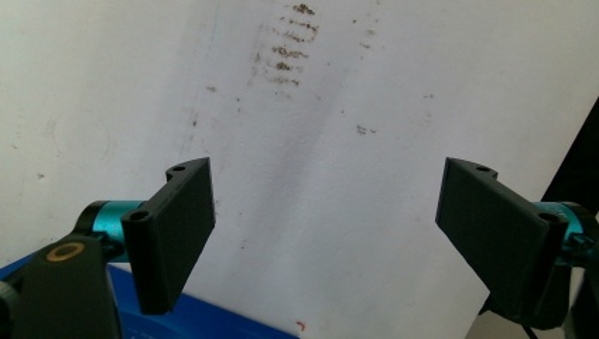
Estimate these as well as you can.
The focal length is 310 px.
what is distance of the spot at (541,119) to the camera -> 24.2 centimetres
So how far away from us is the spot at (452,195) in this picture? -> 10.1 centimetres
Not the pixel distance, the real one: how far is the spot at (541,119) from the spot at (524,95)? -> 2.4 centimetres
